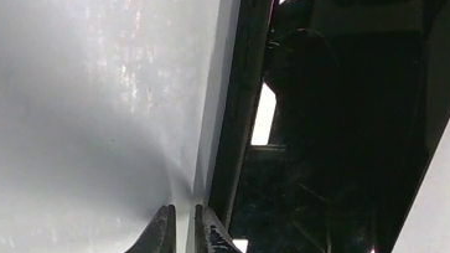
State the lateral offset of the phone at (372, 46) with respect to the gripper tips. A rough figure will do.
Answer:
The horizontal offset in the image from the tool tip to the phone at (372, 46) is 54 mm right.
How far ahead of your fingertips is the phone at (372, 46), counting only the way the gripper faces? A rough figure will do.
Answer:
For the fingertips to be even with the phone at (372, 46), the arm must advance 25 mm.
